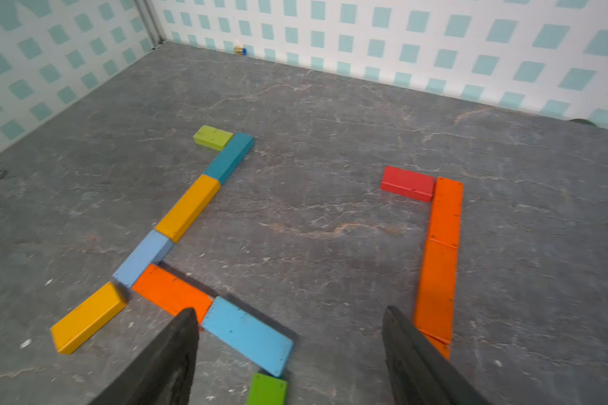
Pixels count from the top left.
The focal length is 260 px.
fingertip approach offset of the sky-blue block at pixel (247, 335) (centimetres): 9
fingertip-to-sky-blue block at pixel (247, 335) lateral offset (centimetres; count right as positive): -4
